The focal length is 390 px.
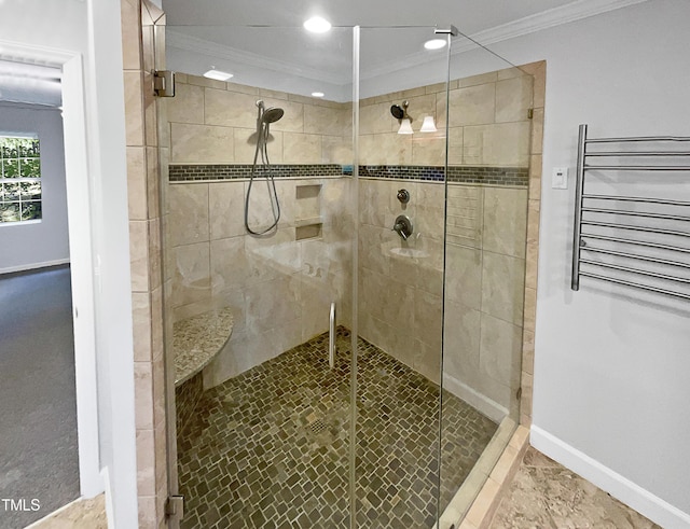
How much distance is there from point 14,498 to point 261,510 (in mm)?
1294

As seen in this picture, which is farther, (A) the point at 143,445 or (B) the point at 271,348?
(B) the point at 271,348

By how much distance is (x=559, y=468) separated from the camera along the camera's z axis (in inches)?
81.4

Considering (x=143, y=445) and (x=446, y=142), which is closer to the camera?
(x=143, y=445)

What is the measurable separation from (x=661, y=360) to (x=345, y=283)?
1.43 m

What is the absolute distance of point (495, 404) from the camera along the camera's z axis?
221 centimetres

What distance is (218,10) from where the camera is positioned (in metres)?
1.79

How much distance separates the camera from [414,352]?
6.95ft

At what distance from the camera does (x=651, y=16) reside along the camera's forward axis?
158 cm

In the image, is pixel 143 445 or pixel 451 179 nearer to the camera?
pixel 143 445

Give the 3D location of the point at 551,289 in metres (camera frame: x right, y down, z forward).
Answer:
(1.10, 0.13, 2.05)

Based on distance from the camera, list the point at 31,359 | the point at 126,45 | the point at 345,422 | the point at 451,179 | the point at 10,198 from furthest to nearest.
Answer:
the point at 10,198 > the point at 31,359 > the point at 451,179 > the point at 345,422 > the point at 126,45

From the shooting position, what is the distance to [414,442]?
1882 millimetres

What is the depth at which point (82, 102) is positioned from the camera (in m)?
1.63

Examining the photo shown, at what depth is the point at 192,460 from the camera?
1.53 m

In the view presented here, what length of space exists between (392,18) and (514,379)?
2044 millimetres

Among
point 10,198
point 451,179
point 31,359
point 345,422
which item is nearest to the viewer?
point 345,422

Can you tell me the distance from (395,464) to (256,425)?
68cm

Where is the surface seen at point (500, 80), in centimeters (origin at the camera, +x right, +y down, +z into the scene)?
(81, -96, 202)

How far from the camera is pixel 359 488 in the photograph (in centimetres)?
167

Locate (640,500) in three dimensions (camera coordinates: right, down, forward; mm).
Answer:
(1381, 1102, 1805)

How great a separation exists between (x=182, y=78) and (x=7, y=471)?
2210 mm

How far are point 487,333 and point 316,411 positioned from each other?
3.67ft
